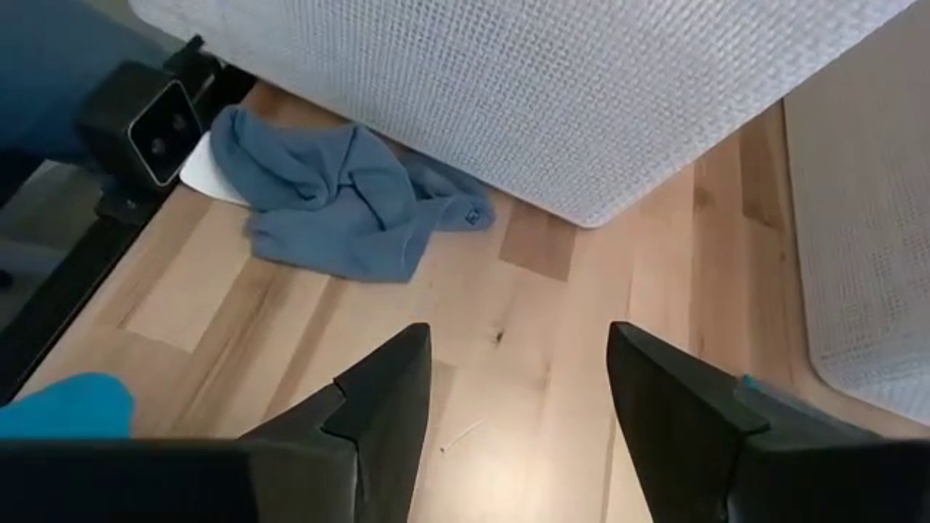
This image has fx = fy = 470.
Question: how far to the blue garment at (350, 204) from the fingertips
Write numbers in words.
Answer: eighteen centimetres

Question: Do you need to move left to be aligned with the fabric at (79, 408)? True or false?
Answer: true

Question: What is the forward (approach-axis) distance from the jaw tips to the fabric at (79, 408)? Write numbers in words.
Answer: five centimetres

